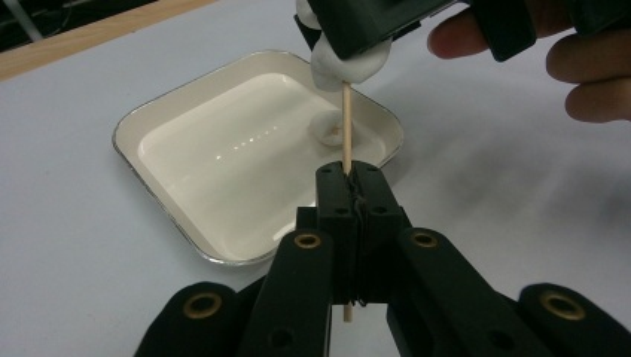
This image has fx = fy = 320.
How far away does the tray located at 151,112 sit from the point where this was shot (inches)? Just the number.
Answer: 9.1
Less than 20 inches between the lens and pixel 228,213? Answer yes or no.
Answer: Yes
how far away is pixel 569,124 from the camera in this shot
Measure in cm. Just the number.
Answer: 24.3
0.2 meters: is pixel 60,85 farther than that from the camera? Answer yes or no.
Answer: Yes
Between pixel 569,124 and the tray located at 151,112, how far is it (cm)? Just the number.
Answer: 31.0
